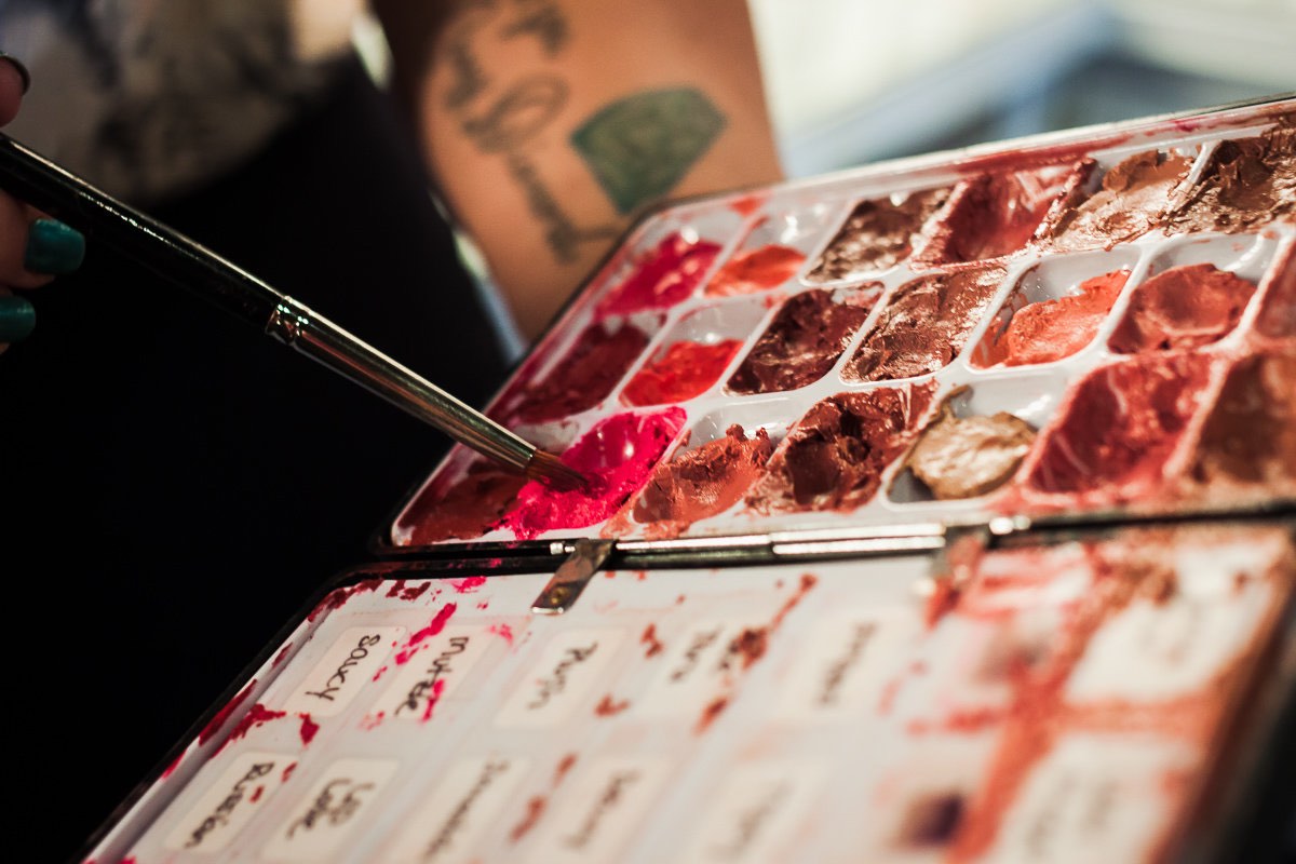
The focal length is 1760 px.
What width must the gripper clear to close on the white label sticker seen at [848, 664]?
1.3 cm.
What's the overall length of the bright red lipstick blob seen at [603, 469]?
3.4 cm.
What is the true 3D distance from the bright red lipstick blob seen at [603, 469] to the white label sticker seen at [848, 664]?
8.0 cm.
